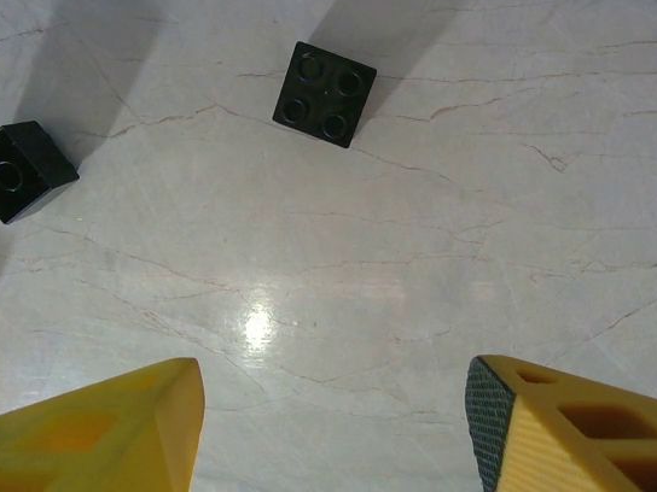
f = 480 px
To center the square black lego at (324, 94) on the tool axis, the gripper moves 3mm to the left and 31mm up.
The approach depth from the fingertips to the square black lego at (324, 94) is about 108mm.
